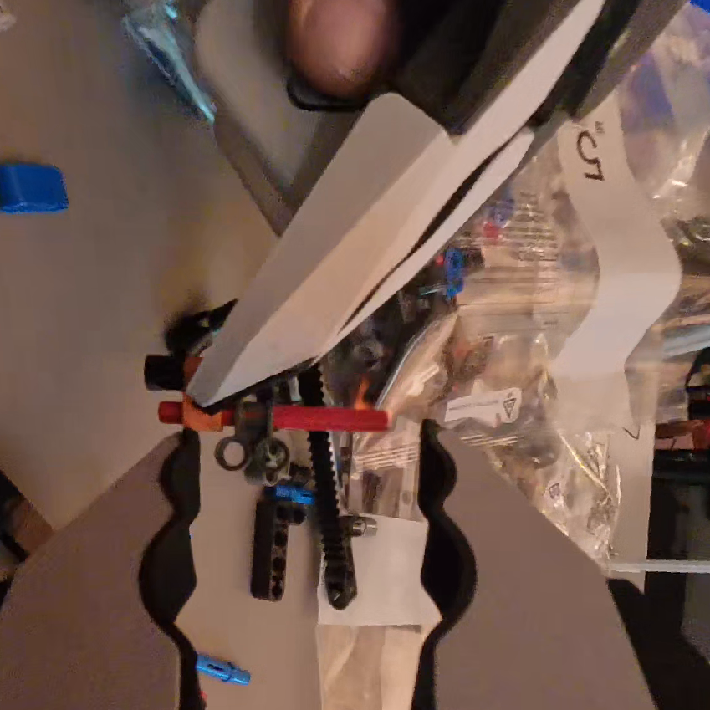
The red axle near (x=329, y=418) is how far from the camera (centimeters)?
Approx. 13.8 cm
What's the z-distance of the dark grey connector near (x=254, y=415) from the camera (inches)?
Approx. 5.4 in
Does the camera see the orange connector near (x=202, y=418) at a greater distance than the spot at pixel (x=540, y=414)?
No
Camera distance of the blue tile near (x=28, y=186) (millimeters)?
Approx. 148 mm
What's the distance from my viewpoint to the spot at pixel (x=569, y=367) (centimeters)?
Approx. 28.0 cm
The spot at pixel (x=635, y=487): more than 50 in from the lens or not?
No
